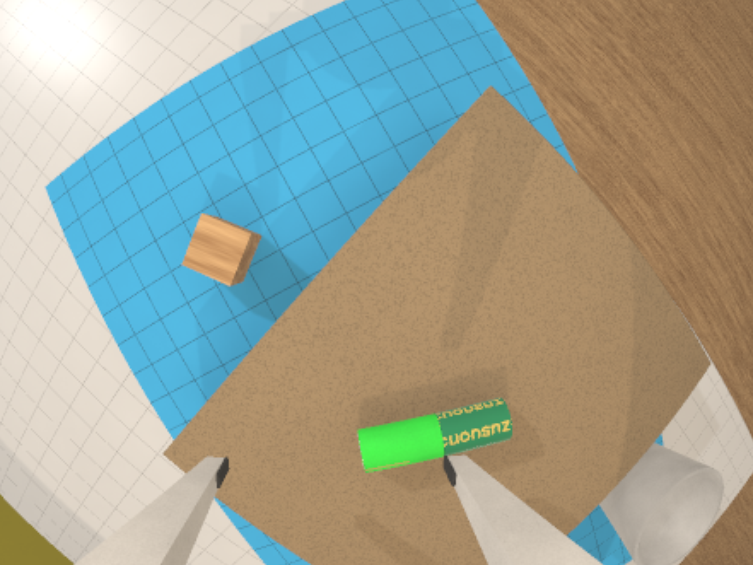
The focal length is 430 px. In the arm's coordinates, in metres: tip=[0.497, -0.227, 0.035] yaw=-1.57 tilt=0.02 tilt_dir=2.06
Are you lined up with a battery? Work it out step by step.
Battery: pixel (434, 436)
Spot straight below the gripper: (337, 422)
Gap right in the picture ≈ 0.043 m
Gap up in the picture ≈ 0.002 m
Picture right, in the arm's axes = (cos(yaw), sin(yaw)) = (cos(-1.57), sin(-1.57)) = (0.001, -1.000)
Picture up, in the arm's axes = (-sin(yaw), cos(yaw)) = (1.000, 0.001)
Move = gap right · picture right + gap up · picture up = 0.043 · (0.001, -1.000) + 0.002 · (1.000, 0.001) = (0.002, -0.043) m
New position = tip + move = (0.497, -0.227) + (0.002, -0.043) = (0.499, -0.270) m
Length of the move = √(0.002² + (-0.043)²) = 0.043 m
Lined up (within 0.02 m)? 0.043 ≥ 0.02, so no
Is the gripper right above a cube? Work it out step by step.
Cube: pixel (221, 250)
Spot straight below the gripper: (337, 422)
Gap right in the picture ≈ -0.066 m
Gap up in the picture ≈ 0.083 m
Picture right, in the arm's axes = (cos(yaw), sin(yaw)) = (cos(-1.57), sin(-1.57)) = (0.001, -1.000)
Picture up, in the arm's axes = (-sin(yaw), cos(yaw)) = (1.000, 0.001)
Move = gap right · picture right + gap up · picture up = -0.066 · (0.001, -1.000) + 0.083 · (1.000, 0.001) = (0.083, 0.066) m
New position = tip + move = (0.497, -0.227) + (0.083, 0.066) = (0.580, -0.161) m
Length of the move = √(0.083² + 0.066²) = 0.106 m
Lined up (within 0.02 m)? 0.106 ≥ 0.02, so no
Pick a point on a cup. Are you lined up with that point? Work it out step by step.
Cup: pixel (675, 512)
Spot straight below the gripper: (337, 422)
Gap right in the picture ≈ 0.252 m
Gap up in the picture ≈ -0.102 m
Picture right, in the arm's axes = (cos(yaw), sin(yaw)) = (cos(-1.57), sin(-1.57)) = (0.001, -1.000)
Picture up, in the arm's axes = (-sin(yaw), cos(yaw)) = (1.000, 0.001)
Move = gap right · picture right + gap up · picture up = 0.252 · (0.001, -1.000) + (-0.102) · (1.000, 0.001) = (-0.102, -0.252) m
New position = tip + move = (0.497, -0.227) + (-0.102, -0.252) = (0.395, -0.479) m
Length of the move = √((-0.102)² + (-0.252)²) = 0.272 m
Lined up (within 0.02 m)? 0.272 ≥ 0.02, so no
